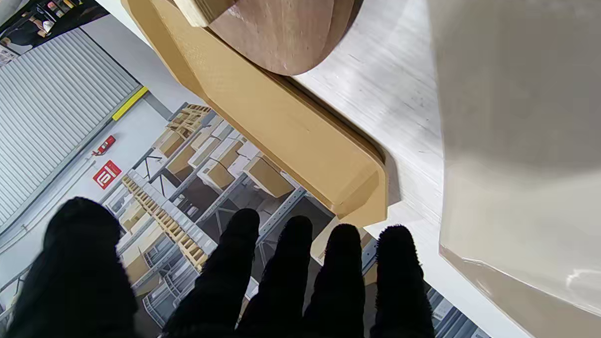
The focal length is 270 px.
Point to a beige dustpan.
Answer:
[526, 150]

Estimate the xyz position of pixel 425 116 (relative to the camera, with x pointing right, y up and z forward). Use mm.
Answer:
(78, 33, 171)

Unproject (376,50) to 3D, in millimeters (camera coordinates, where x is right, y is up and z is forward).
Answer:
(43, 68, 157)

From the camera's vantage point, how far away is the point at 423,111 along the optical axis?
0.551 ft

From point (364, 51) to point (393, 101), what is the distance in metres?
0.038

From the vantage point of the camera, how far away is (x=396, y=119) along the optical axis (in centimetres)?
19.4

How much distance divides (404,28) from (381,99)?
0.058 meters

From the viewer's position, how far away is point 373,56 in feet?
0.529

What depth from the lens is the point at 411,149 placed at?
21.0 cm

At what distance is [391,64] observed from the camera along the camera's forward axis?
0.157m

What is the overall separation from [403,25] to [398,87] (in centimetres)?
4.2

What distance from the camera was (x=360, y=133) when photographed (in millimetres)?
240

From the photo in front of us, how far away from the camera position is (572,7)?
8.3cm

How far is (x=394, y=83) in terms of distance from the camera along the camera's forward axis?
167 millimetres
